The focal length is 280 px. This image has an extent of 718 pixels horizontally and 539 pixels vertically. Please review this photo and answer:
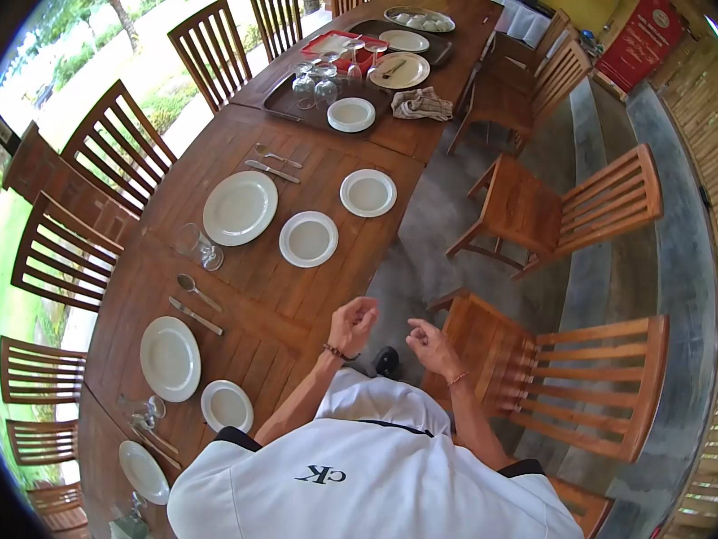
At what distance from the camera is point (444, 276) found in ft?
4.706

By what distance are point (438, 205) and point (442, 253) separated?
283 mm

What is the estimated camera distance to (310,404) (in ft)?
1.382

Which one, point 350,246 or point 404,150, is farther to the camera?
point 404,150

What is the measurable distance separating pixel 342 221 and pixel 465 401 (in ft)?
1.659

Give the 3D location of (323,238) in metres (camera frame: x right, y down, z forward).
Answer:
(-0.090, -0.077, 0.695)

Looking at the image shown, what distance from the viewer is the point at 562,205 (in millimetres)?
1041

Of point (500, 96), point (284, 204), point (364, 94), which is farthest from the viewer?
point (500, 96)

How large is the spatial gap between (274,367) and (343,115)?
737 millimetres

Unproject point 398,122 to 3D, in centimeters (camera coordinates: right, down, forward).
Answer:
(12.0, -47.2, 79.5)

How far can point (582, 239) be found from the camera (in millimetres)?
815

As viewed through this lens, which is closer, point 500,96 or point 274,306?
point 274,306

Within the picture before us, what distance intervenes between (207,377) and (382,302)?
92.6cm

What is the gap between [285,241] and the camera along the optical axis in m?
0.676

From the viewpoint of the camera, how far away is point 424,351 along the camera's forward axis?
494 millimetres

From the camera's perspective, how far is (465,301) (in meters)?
0.935

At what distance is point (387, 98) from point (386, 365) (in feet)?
3.715

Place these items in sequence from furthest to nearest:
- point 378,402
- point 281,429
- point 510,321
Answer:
point 510,321, point 378,402, point 281,429

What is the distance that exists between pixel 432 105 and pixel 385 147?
0.744ft

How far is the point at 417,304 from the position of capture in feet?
4.473

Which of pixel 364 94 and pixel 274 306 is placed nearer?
pixel 274 306

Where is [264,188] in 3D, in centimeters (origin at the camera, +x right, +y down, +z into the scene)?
(-25.7, -21.6, 69.5)

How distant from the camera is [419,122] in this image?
2.611ft
